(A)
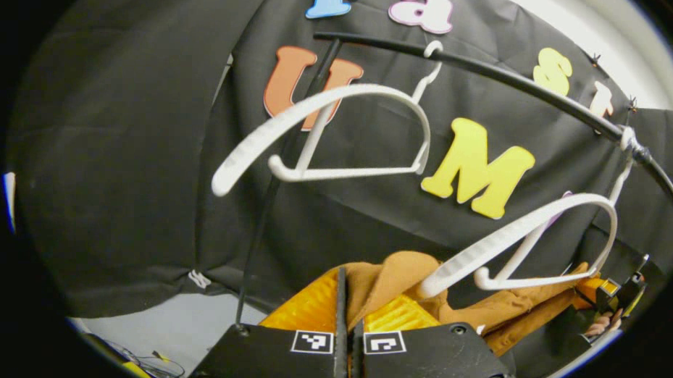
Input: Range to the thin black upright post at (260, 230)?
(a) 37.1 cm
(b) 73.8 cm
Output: (a)
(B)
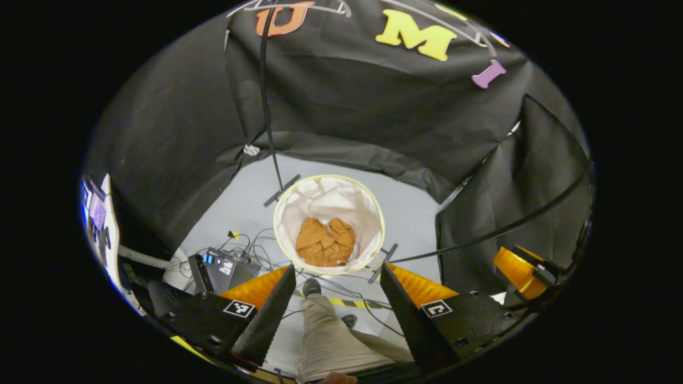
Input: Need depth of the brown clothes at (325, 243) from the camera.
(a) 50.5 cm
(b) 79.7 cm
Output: (b)
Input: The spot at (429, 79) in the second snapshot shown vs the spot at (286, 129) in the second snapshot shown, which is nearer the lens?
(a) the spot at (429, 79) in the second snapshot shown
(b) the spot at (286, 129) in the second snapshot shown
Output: (a)
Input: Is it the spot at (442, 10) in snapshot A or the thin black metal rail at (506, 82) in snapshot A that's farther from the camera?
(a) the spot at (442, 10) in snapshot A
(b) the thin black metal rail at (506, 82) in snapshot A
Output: (a)
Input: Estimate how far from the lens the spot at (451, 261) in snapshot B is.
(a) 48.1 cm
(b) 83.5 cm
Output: (b)
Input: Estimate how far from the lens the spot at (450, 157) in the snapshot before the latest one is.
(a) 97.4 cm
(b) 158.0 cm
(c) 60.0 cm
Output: (c)
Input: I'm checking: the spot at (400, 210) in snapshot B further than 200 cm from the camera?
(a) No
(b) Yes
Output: (a)
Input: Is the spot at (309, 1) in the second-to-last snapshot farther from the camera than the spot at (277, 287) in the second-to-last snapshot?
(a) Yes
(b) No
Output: (b)
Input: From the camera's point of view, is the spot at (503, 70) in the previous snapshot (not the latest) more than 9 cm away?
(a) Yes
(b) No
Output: (a)
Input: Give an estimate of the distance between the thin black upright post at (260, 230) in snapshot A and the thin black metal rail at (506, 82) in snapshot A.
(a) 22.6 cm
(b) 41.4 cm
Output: (b)
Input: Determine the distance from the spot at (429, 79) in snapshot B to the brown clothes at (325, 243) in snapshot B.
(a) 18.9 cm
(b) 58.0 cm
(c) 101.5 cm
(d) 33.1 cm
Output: (c)
